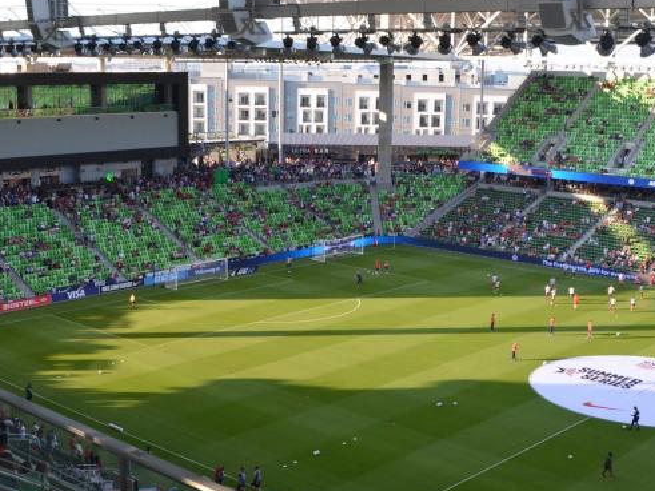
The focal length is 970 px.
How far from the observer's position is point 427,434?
29499 millimetres

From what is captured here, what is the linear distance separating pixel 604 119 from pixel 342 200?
59.0ft

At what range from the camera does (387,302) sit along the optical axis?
46.7 metres

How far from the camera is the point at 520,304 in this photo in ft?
153

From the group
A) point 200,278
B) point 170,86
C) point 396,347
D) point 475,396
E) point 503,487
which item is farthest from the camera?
point 170,86

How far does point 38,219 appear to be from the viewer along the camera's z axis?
50.3 m

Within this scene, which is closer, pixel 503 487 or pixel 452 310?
pixel 503 487

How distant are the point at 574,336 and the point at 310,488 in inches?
763

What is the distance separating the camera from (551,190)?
62.9m

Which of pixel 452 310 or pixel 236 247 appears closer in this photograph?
pixel 452 310

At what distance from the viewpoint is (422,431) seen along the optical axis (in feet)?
97.5

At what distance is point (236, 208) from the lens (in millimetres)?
58556

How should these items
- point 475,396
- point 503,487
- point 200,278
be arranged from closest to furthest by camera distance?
point 503,487, point 475,396, point 200,278

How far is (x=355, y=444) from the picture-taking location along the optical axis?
2844cm

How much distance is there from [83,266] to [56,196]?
7.35 metres

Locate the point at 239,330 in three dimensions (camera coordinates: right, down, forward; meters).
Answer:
(-3.72, 3.58, 40.88)

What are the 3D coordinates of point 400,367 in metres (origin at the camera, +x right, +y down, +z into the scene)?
(2.74, 4.57, 36.27)

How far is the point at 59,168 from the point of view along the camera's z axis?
57.2 metres

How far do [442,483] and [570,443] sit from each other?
5.40 metres

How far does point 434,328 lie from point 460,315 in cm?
284

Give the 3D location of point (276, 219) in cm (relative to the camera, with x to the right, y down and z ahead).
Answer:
(-308, -156, 5901)

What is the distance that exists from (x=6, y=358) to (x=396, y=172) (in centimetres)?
3791

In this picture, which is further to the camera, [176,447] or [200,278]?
[200,278]
